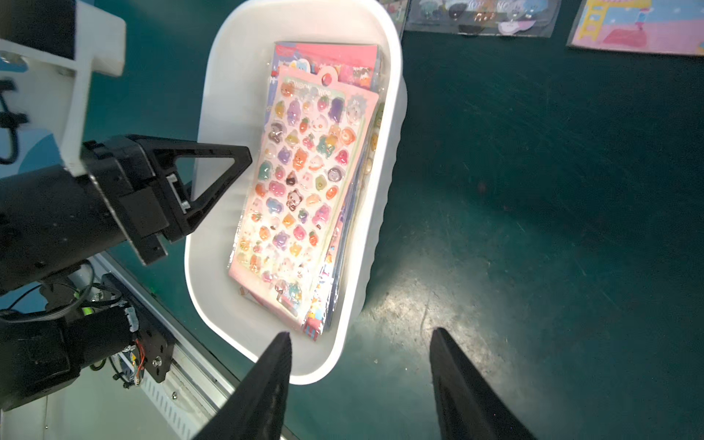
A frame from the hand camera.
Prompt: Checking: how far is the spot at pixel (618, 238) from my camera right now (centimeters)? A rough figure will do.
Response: ~15 centimeters

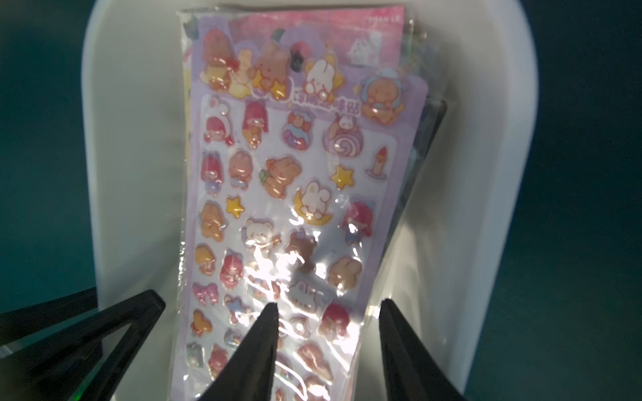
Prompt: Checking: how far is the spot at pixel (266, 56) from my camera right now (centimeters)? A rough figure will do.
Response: ~9 centimeters

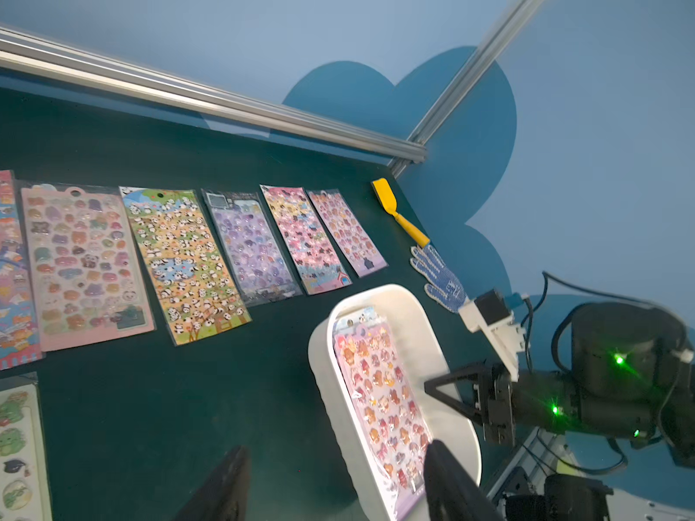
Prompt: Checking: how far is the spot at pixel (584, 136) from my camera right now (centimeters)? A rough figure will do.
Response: ~63 centimeters

